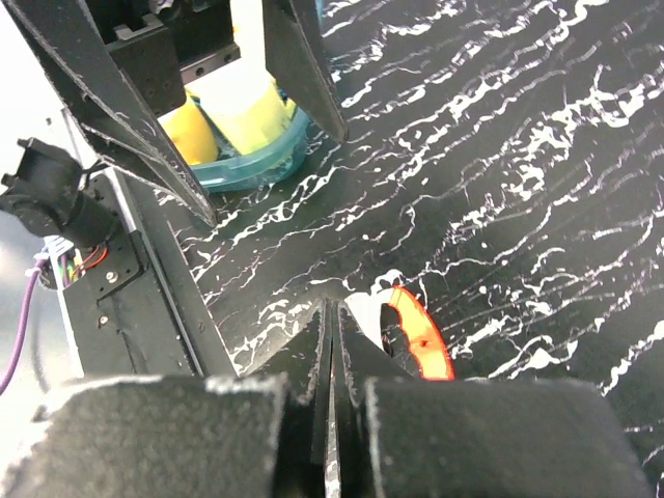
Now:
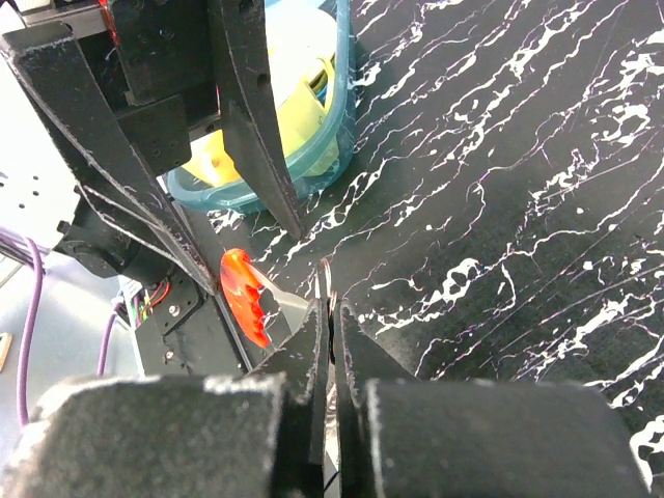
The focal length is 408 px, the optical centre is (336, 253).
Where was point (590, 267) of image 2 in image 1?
[484, 291]
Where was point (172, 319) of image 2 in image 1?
[108, 284]
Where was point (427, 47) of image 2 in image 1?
[384, 69]
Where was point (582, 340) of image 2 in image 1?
[470, 347]
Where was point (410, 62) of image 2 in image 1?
[367, 79]
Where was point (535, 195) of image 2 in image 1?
[454, 226]
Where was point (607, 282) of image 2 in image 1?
[494, 305]
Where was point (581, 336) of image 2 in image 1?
[470, 343]
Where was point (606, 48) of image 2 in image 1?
[524, 113]
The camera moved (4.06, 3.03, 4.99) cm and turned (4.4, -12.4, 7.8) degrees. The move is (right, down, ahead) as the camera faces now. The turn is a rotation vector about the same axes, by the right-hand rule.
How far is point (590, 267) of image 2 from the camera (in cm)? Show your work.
In image 1: (484, 291)
Lens distortion: small
Without the rotation = (484, 291) rotated by (-4.4, 12.4, -7.8) degrees = (603, 300)
Parallax in y = 300 − 267 = 33 px
Pixels from centre = 300 − 253 = 47 px
Depth = (focal length × move down − pixels from centre × move ahead) / parallax = (408 × 3.03 − 47 × 4.99) / 33 = (1236.24 − 234.53) / 33 = 1001.71 / 33 = 30.4 cm
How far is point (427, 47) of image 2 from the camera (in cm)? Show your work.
In image 1: (384, 69)
Lens distortion: small
Without the rotation = (384, 69) rotated by (-4.4, 12.4, -7.8) degrees = (450, 88)
Parallax in y = 88 − 47 = 41 px
Pixels from centre = 88 − 253 = -165 px
Depth = (focal length × move down − pixels from centre × move ahead) / parallax = (408 × 3.03 − (-165) × 4.99) / 41 = (1236.24 − (-823.35)) / 41 = 2059.59 / 41 = 50.2 cm
